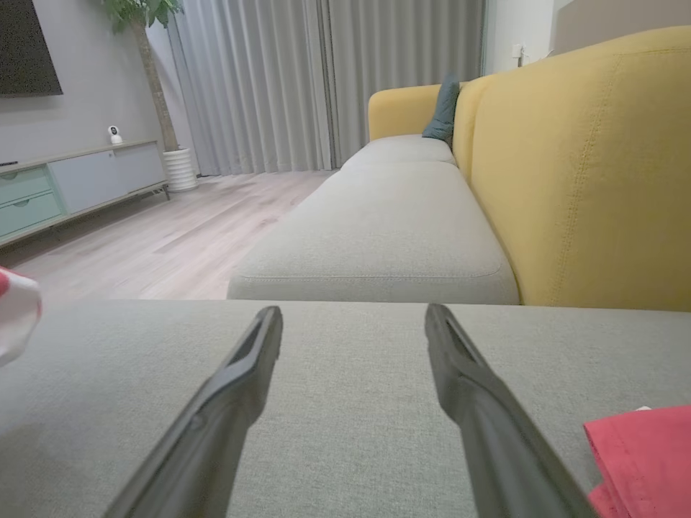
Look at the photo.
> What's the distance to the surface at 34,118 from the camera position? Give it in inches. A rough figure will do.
Somewhere near 95 in.
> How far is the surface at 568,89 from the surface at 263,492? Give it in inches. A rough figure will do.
Roughly 24 in.
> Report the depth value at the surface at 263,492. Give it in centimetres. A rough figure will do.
The surface at 263,492 sits about 23 cm away.
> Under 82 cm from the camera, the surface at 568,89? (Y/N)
Y
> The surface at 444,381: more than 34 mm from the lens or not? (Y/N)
Y
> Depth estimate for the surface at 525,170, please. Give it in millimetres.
Close to 656 mm.
